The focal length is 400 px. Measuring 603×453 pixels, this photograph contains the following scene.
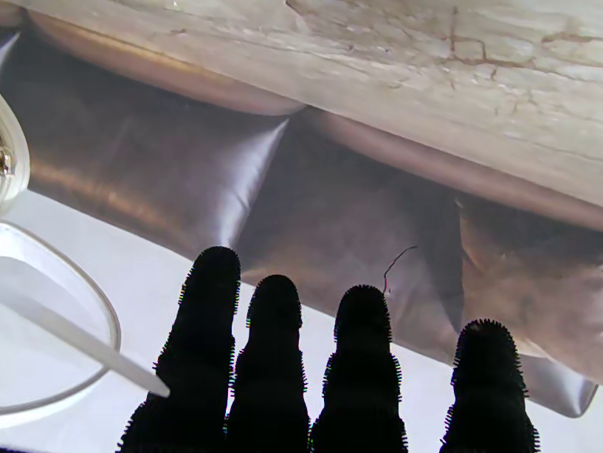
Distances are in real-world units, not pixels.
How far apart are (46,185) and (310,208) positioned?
13.43 inches

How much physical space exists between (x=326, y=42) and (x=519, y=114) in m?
0.110

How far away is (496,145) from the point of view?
1.074 ft

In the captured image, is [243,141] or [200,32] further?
[243,141]

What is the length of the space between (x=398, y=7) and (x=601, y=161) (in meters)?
0.191

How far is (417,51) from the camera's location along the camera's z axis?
18.4 cm

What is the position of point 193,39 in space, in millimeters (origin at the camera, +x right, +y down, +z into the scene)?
(-92, -159, 335)

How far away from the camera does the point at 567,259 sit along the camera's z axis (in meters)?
0.449

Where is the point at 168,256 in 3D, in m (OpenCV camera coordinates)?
(-0.162, 0.036, 0.478)

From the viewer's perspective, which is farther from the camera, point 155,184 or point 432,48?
point 155,184

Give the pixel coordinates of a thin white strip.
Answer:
(32, 310)

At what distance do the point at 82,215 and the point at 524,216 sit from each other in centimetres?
51.6

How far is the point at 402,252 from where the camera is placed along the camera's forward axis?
462 mm

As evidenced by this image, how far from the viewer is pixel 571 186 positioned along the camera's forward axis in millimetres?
391

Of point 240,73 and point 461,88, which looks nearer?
point 461,88

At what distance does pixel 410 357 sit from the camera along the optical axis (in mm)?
456

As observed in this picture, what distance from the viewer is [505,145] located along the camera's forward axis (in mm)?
314

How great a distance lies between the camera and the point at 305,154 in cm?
47.5
